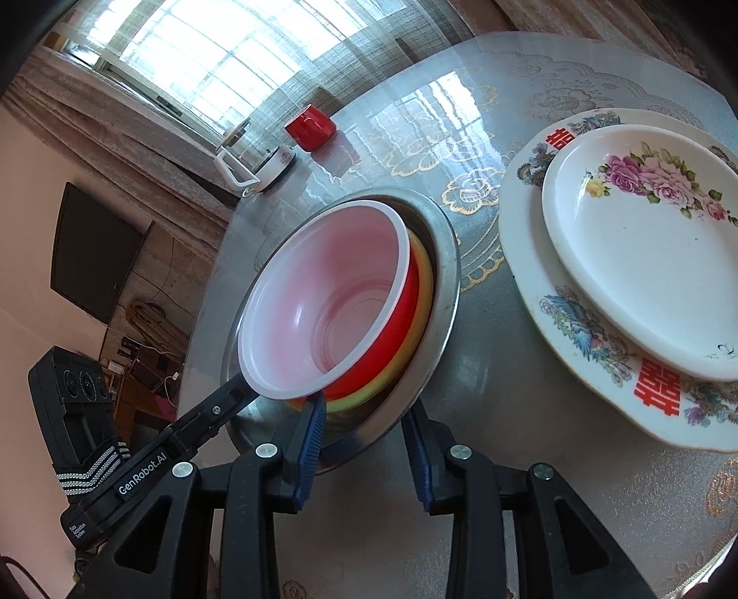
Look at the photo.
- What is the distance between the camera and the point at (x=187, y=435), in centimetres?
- Roughly 11.0 centimetres from the viewpoint.
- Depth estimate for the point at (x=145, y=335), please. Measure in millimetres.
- Roughly 1563 millimetres from the viewpoint.
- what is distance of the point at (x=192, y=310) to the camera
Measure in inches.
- About 60.1 inches.
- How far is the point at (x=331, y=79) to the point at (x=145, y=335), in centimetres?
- Best guess: 191.0 centimetres.
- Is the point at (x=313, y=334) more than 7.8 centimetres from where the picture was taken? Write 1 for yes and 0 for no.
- 1
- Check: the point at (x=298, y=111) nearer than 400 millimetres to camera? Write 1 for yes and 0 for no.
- 0
